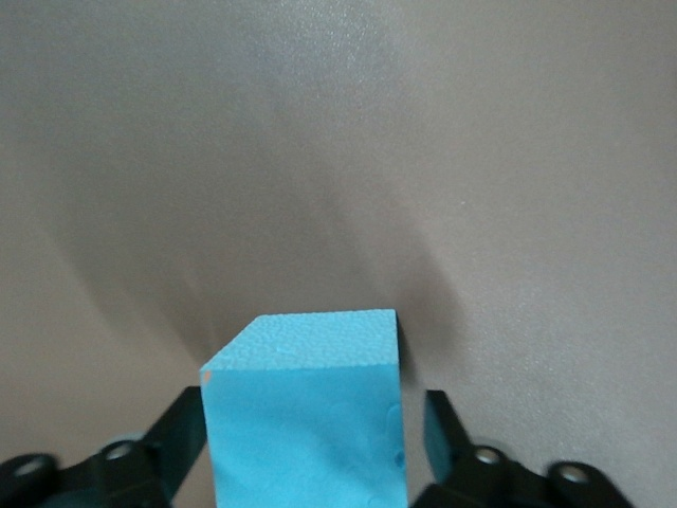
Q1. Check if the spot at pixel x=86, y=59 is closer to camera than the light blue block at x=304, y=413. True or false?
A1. False

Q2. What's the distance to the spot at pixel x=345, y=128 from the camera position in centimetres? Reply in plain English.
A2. Around 16.5 centimeters.

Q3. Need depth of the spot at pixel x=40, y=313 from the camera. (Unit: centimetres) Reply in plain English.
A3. I'd say 19.0 centimeters.

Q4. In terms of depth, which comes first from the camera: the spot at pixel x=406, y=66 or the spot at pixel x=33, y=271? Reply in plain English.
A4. The spot at pixel x=406, y=66, it seems.

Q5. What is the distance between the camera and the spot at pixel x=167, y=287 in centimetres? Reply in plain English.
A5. Somewhere near 18.2 centimeters.

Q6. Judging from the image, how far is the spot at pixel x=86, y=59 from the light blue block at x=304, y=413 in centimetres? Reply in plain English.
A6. Somewhere around 17.2 centimeters.

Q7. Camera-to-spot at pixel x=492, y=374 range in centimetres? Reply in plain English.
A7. I'd say 17.0 centimeters.

